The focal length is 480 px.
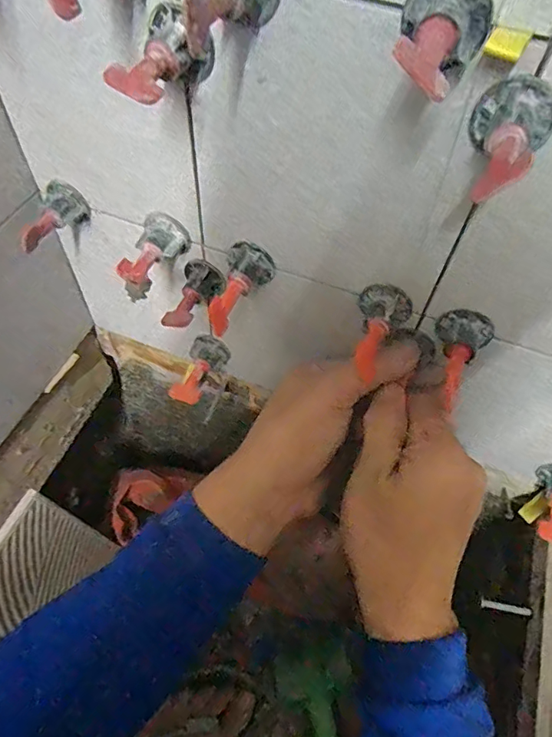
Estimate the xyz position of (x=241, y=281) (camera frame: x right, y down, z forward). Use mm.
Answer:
(-21, -54, 296)

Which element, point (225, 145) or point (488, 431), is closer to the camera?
point (225, 145)

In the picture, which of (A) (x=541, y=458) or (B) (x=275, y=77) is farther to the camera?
(A) (x=541, y=458)

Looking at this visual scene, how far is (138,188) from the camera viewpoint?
0.307 meters

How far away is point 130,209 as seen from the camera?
0.323 metres

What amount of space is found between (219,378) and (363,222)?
0.250 m

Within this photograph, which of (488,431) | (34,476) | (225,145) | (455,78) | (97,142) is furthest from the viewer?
(34,476)

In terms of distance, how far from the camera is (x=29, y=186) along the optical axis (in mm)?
328

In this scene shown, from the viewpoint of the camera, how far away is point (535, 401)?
32.0 centimetres

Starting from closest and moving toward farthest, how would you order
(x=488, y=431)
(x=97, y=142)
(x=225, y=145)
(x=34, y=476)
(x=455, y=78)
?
(x=455, y=78), (x=225, y=145), (x=97, y=142), (x=488, y=431), (x=34, y=476)

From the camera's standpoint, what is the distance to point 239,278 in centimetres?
29.5

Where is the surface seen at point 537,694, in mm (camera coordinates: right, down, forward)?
(177, 220, 318)

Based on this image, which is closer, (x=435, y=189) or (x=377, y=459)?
(x=435, y=189)

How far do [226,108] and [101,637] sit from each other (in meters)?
0.296

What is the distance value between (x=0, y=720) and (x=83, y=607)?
0.202 ft

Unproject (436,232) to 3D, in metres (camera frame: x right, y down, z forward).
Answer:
(0.083, -0.070, 0.246)

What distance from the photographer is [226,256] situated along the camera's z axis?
0.316 m

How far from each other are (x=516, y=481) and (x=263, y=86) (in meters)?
0.356

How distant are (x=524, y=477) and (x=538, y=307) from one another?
0.192m

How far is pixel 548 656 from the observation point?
32.9 cm

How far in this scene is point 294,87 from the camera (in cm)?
21.8

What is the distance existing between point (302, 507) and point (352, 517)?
0.038 metres

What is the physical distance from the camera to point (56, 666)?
0.880 ft
